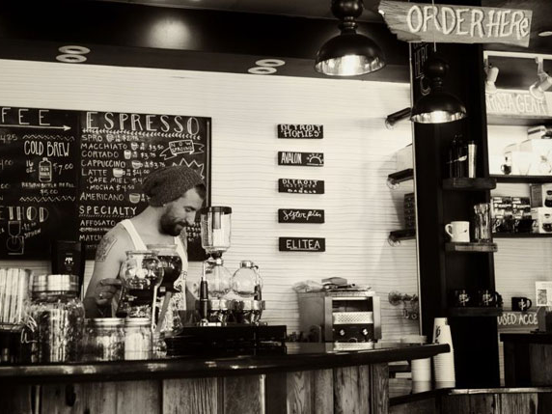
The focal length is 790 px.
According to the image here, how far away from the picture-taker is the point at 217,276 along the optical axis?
324 centimetres

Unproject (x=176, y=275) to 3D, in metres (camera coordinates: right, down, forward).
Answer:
(-0.34, 0.23, 2.67)

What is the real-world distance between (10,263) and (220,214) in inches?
114

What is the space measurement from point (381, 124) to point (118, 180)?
2.27 m

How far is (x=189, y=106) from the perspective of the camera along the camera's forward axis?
623cm

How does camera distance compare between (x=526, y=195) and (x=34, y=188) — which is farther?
(x=526, y=195)

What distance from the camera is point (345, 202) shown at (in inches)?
257

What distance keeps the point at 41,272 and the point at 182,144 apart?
4.72 ft

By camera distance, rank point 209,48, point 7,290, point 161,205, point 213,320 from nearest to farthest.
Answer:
point 7,290 → point 213,320 → point 161,205 → point 209,48

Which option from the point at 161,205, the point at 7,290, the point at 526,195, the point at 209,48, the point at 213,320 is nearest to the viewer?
the point at 7,290

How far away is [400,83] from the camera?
22.2 ft

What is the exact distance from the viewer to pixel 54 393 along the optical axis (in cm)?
213

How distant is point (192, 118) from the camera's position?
6.18m

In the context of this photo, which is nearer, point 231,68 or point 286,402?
point 286,402

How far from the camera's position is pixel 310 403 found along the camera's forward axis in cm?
251

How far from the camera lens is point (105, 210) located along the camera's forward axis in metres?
5.89

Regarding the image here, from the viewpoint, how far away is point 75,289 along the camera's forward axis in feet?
7.71

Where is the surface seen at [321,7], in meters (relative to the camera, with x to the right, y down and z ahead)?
(0.33, -1.46, 5.73)

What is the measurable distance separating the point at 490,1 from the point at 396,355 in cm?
374

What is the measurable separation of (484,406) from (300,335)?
1.74 meters

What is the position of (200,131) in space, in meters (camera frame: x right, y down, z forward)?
(-0.60, -0.59, 6.18)

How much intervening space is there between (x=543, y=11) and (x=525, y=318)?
8.53 ft

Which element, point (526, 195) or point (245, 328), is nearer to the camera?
point (245, 328)
